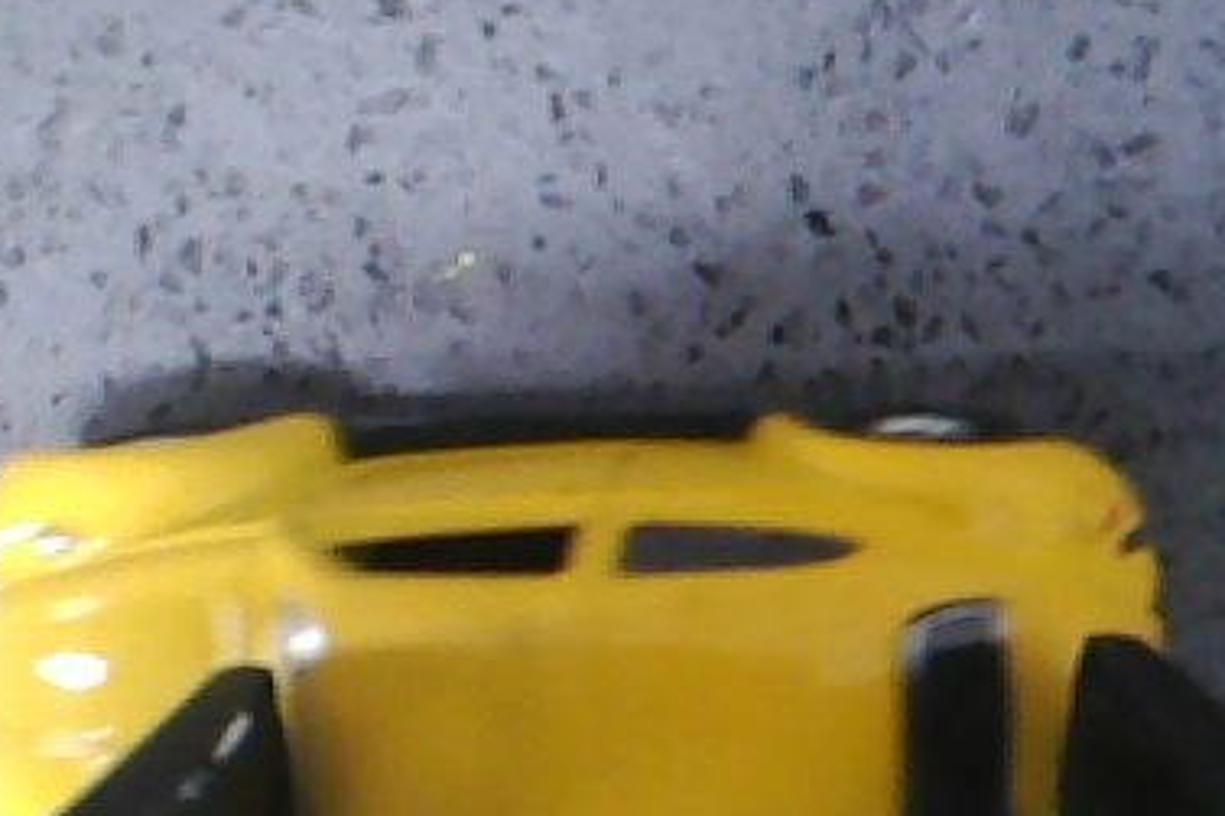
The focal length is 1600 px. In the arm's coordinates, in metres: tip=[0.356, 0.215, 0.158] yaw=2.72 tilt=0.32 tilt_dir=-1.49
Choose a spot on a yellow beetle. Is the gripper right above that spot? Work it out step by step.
Yellow beetle: at (674, 729)
Going straight down, the gripper lands at: (709, 775)
Offset right in the image ≈ -0.002 m
Offset up in the image ≈ 0.005 m
Image right, in the arm's axes = (cos(yaw), sin(yaw)) = (cos(2.72), sin(2.72)) = (-0.912, 0.409)
Image up, in the arm's axes = (-sin(yaw), cos(yaw)) = (-0.409, -0.912)
Move = offset right · image right + offset up · image up = -0.002 · (-0.912, 0.409) + 0.005 · (-0.409, -0.912) = (0.000, -0.005) m
Target = tip + move = (0.356, 0.215) + (0.000, -0.005) = (0.356, 0.210) m
Length of the move = √(0.000² + (-0.005)²) = 0.005 m
Lined up (within 0.02 m)? 0.005 < 0.02, so yes
